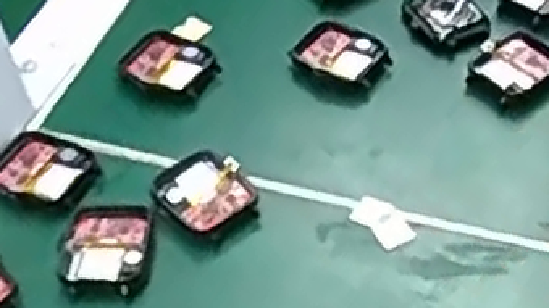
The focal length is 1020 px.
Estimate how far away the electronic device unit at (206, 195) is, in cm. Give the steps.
Edge pixels: (167, 215), (240, 166)
Physical size ~ 4.1 cm
Size in the image = sqrt((240 - 167)**2 + (215 - 166)**2) = 88 px
Depth = focal length * physical size / size in the image = 1020 * 4.1 / 88 = 47.5 cm
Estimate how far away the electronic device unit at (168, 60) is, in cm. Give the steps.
Edge pixels: (118, 65), (219, 64)
Physical size ~ 5.2 cm
Size in the image = sqrt((219 - 118)**2 + (65 - 64)**2) = 101 px
Depth = focal length * physical size / size in the image = 1020 * 5.2 / 101 = 52.5 cm
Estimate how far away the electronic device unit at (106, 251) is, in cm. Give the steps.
Edge pixels: (59, 251), (153, 251)
Physical size ~ 4.2 cm
Size in the image = 153 - 59 = 94 px
Depth = focal length * physical size / size in the image = 1020 * 4.2 / 94 = 45.6 cm
